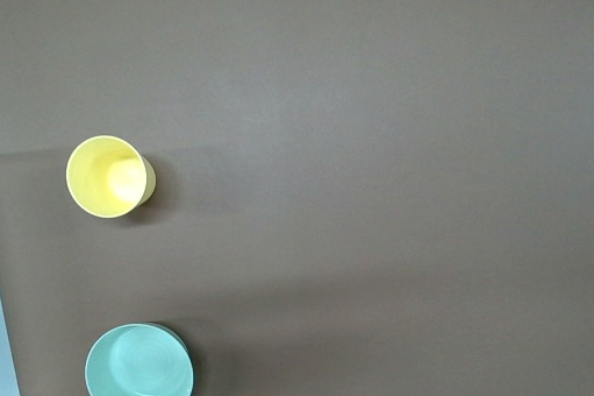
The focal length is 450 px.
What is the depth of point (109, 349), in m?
0.522
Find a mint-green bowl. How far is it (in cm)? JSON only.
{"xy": [138, 363], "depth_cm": 53.6}
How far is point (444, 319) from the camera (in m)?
0.522
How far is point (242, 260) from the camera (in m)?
0.516
